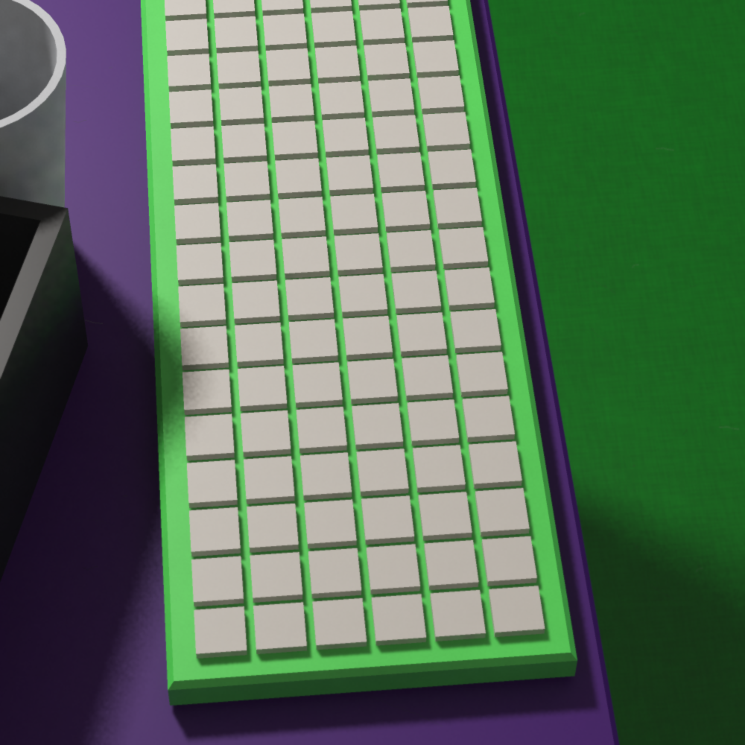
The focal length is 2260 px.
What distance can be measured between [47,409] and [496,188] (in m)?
0.188

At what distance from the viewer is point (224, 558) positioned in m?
0.734

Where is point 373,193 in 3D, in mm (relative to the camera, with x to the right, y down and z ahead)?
(0, -66, 832)

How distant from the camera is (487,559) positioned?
2.410ft

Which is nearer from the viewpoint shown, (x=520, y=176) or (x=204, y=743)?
(x=204, y=743)

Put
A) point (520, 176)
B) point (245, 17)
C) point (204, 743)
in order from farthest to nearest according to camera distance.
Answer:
point (520, 176), point (245, 17), point (204, 743)

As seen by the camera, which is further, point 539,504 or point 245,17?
point 245,17

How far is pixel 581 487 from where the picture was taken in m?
1.762

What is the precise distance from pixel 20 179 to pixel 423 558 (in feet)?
0.611

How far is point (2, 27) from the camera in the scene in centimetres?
77.9

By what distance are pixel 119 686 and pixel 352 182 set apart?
21.4 cm

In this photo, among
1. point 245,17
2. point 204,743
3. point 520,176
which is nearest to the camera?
point 204,743

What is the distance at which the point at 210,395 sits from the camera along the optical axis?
2.534ft

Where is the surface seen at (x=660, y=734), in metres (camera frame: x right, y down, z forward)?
(0.208, 0.262, 1.635)

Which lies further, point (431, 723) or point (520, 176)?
point (520, 176)

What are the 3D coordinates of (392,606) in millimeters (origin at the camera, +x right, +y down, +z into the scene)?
(6, 75, 724)

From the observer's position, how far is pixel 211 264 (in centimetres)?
80.7

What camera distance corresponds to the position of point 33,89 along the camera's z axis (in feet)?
2.600

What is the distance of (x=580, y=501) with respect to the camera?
69.06 inches

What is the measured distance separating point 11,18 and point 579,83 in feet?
4.238

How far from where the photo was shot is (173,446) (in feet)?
2.504

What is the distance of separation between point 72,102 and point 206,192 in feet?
0.275

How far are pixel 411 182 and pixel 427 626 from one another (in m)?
0.186
